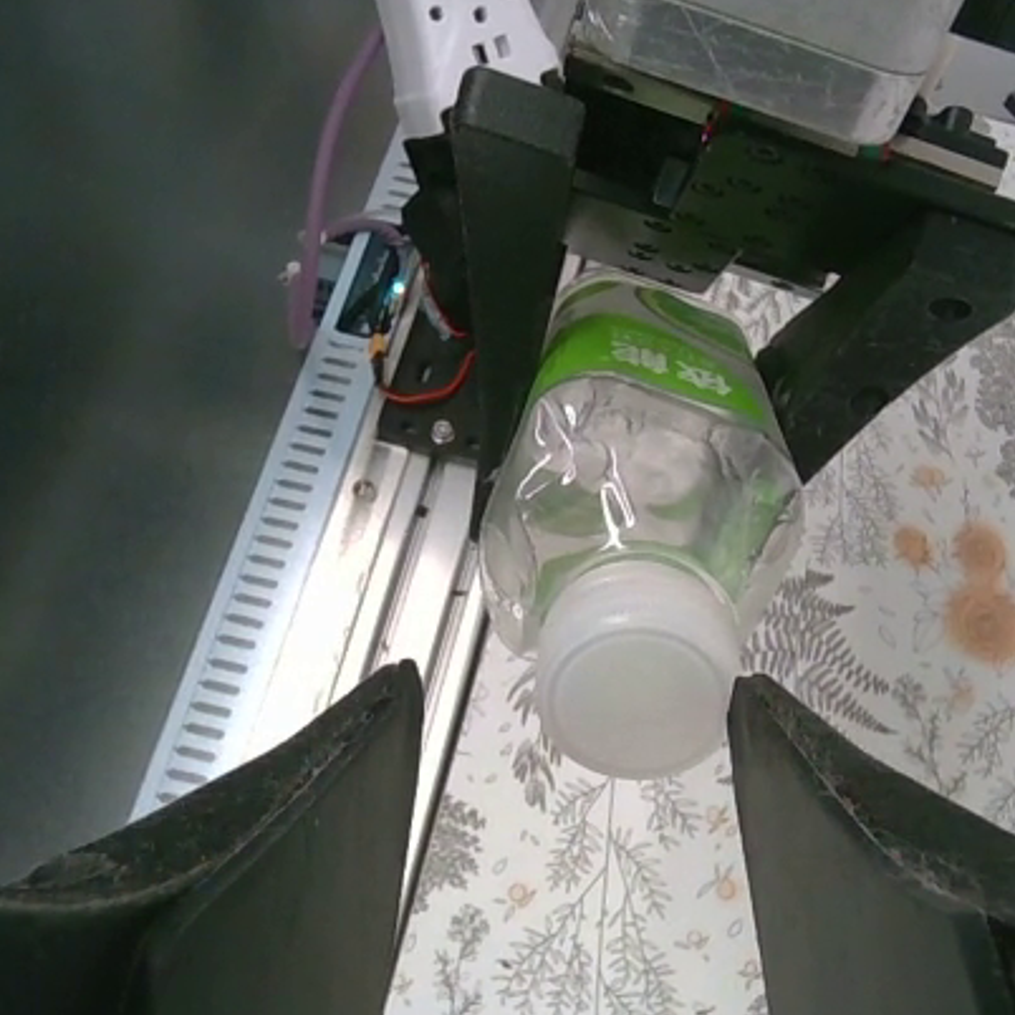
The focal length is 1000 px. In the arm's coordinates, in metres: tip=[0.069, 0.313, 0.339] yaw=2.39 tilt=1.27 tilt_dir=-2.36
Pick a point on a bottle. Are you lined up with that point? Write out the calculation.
Bottle: at (640, 534)
Going straight down, the gripper lands at: (567, 710)
Gap right in the picture ≈ 0.014 m
Gap up in the picture ≈ 0.036 m
Picture right, in the arm's axes = (cos(yaw), sin(yaw)) = (cos(2.39), sin(2.39)) = (-0.731, 0.683)
Picture up, in the arm's axes = (-sin(yaw), cos(yaw)) = (-0.683, -0.731)
Move = gap right · picture right + gap up · picture up = 0.014 · (-0.731, 0.683) + 0.036 · (-0.683, -0.731) = (-0.035, -0.017) m
New position = tip + move = (0.069, 0.313) + (-0.035, -0.017) = (0.034, 0.296) m
Distance to move = √((-0.035)² + (-0.017)²) = 0.039 m
Lined up (within 0.02 m)? 0.039 ≥ 0.02, so no
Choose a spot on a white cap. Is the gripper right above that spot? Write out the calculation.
White cap: at (640, 640)
Going straight down, the gripper lands at: (567, 710)
Gap right in the picture ≈ 0.010 m
Gap up in the picture ≈ 0.010 m
Picture right, in the arm's axes = (cos(yaw), sin(yaw)) = (cos(2.39), sin(2.39)) = (-0.731, 0.683)
Picture up, in the arm's axes = (-sin(yaw), cos(yaw)) = (-0.683, -0.731)
Move = gap right · picture right + gap up · picture up = 0.010 · (-0.731, 0.683) + 0.010 · (-0.683, -0.731) = (-0.014, 0.000) m
New position = tip + move = (0.069, 0.313) + (-0.014, 0.000) = (0.055, 0.313) m
Distance to move = √((-0.014)² + 0.000²) = 0.014 m
Lined up (within 0.02 m)? 0.014 < 0.02, so yes
